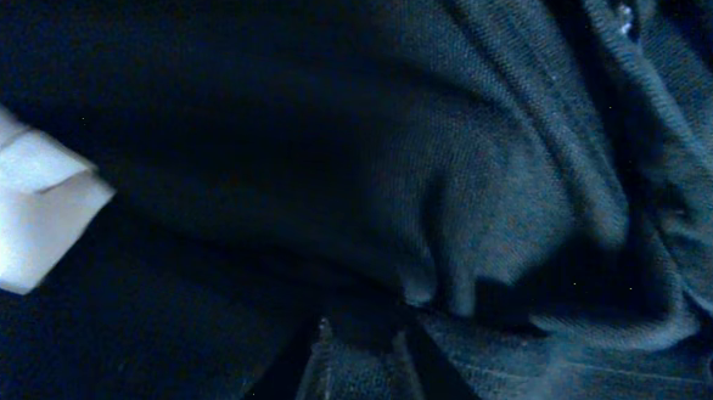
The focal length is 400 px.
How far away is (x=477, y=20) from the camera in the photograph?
0.101 meters

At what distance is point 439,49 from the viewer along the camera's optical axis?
10.4 cm

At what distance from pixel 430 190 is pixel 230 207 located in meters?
0.055

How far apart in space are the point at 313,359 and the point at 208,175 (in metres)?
0.057

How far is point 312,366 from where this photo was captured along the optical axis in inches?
2.99

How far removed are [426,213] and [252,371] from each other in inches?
2.51

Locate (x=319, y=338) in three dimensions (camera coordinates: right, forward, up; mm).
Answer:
(-8, 83, -29)

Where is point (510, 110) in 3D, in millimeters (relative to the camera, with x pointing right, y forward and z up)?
(42, 108, 25)

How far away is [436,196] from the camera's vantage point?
0.112 m

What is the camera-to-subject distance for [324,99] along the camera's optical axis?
0.106 meters

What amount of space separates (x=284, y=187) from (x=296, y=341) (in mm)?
45

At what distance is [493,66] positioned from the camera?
0.344ft

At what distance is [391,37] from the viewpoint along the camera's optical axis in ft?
0.338

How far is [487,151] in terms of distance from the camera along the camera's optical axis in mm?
110

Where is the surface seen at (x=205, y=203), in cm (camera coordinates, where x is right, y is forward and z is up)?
(-4.1, 10.8, -0.1)

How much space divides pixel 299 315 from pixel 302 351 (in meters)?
0.036

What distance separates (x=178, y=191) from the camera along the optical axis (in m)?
0.107

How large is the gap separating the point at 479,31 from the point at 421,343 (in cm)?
7.8
